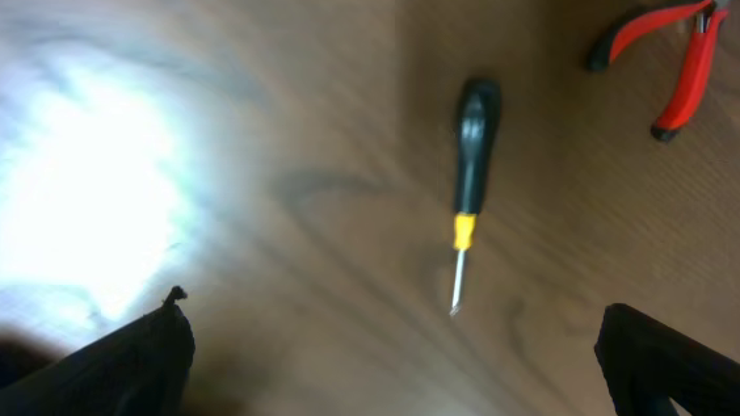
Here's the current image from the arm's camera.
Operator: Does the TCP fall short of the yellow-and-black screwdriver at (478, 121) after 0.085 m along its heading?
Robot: yes
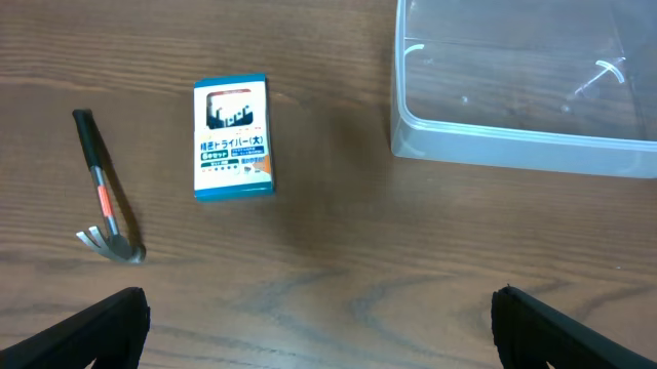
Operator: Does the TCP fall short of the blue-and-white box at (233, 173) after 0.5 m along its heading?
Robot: no
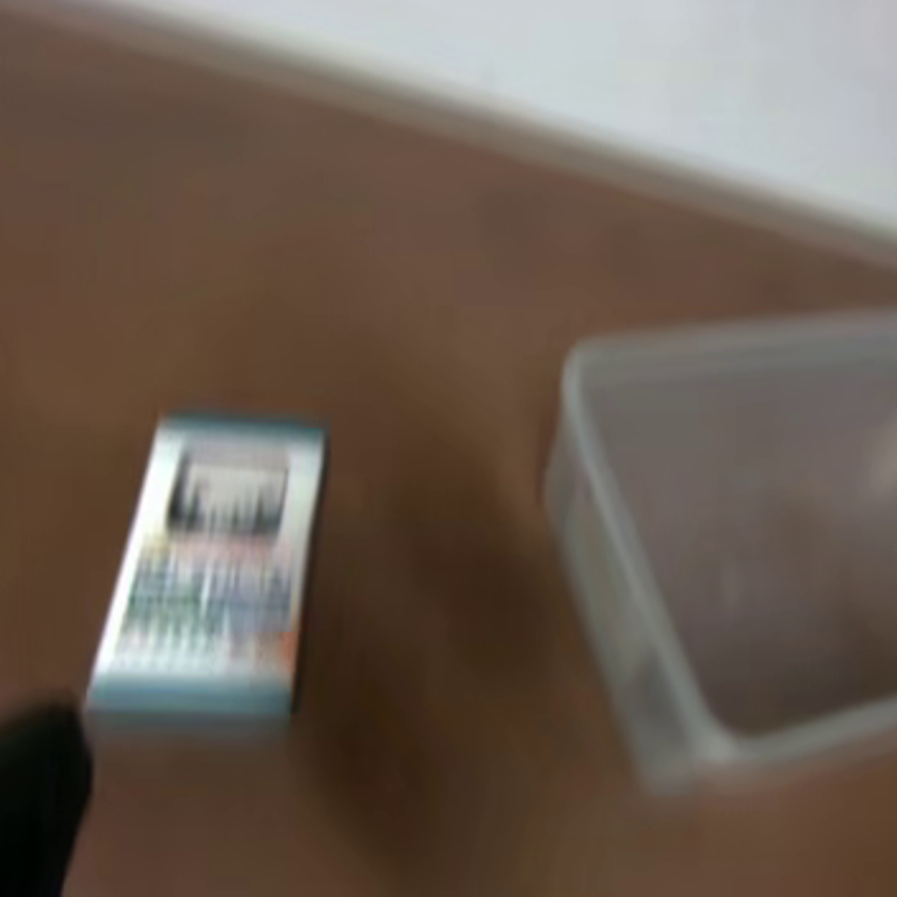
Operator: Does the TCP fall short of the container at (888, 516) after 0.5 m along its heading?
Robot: no
